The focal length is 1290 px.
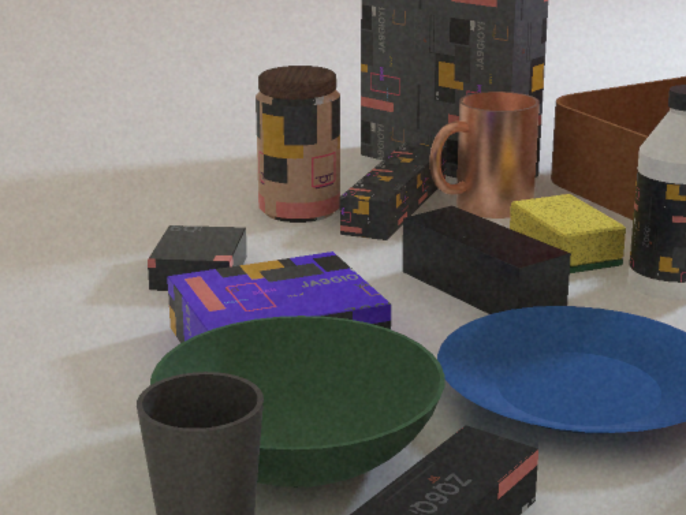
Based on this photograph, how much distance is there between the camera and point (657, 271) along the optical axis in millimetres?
1025

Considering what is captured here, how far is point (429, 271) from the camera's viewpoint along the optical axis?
41.47 inches

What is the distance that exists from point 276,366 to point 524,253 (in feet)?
0.769

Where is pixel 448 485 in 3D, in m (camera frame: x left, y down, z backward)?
(-0.057, 0.124, -0.704)

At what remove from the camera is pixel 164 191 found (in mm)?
1285

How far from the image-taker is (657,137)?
1006 millimetres

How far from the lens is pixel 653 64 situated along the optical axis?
69.62 inches

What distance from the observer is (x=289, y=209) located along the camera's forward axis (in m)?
1.189

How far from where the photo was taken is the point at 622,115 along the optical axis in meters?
1.345

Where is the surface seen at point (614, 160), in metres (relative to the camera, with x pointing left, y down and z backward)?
(-0.249, -0.089, -1.208)

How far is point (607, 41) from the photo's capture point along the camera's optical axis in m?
1.907

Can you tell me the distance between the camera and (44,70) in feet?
5.846

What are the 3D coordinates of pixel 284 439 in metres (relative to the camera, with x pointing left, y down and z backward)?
(0.037, 0.115, -0.815)
